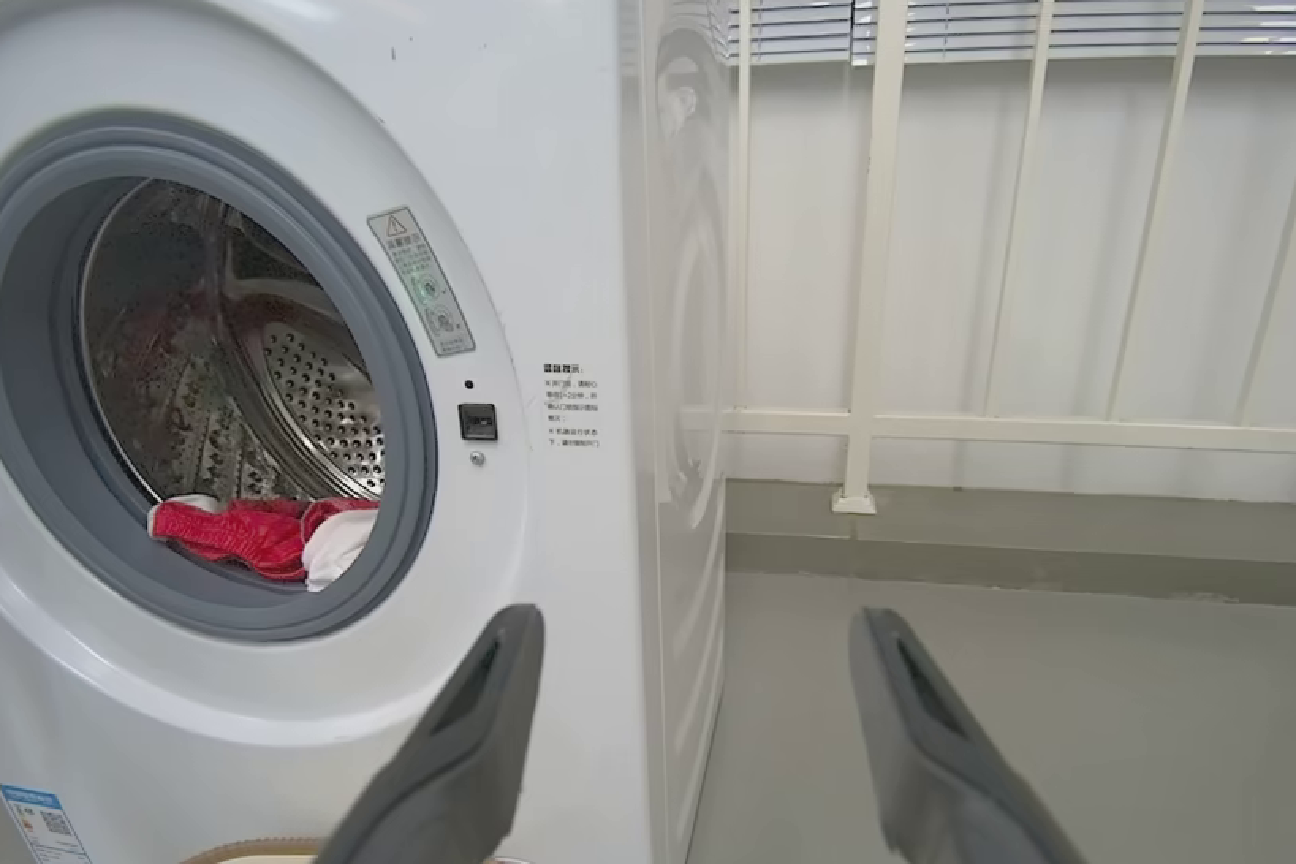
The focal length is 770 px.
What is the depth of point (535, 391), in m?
0.408
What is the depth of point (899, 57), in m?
0.953
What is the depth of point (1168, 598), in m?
1.120
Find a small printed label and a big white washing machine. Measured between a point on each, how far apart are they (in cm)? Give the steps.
Small printed label: pixel (394, 228), depth ≈ 40.8 cm
Big white washing machine: pixel (84, 136), depth ≈ 41.5 cm
Difference in the image plane ≈ 18.6 cm
Depth difference = 41.5 − 40.8 = 0.7 cm
Straight-line distance = √(difference in the image plane² + depth difference²) = √(18.6² + 0.7²) = 18.6 cm
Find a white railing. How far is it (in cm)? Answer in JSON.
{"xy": [1125, 434], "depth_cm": 116.1}
